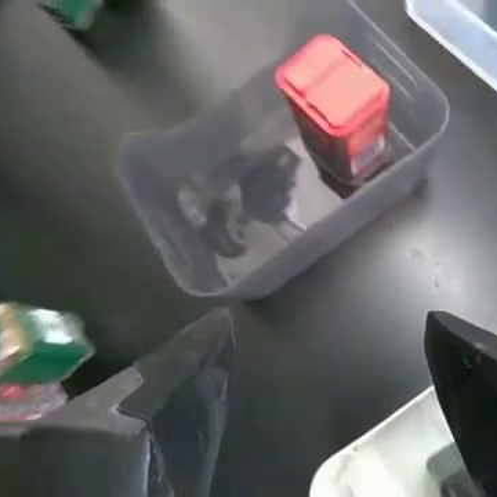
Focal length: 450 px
**What left-right and up-down translation of the end effector aligns it with the red square-topped spice container at x=334, y=90, leaving depth alone, in millimeters?**
19 millimeters right; 52 millimeters up

**Going 400 millimeters along the direction the fingers point: short of the red square-topped spice container at x=334, y=90 still? Reply YES or NO.**
NO

